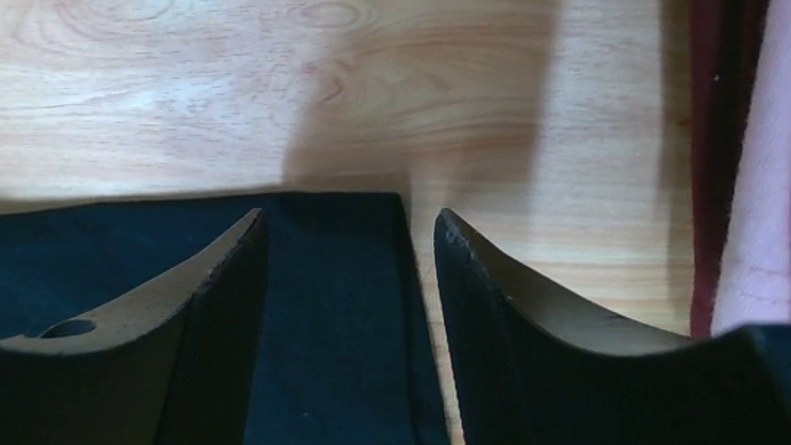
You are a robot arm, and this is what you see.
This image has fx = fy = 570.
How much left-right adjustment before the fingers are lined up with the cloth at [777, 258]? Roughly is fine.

Just about 8 cm right.

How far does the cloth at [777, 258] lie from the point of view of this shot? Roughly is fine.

It's roughly 10 cm from the lens.

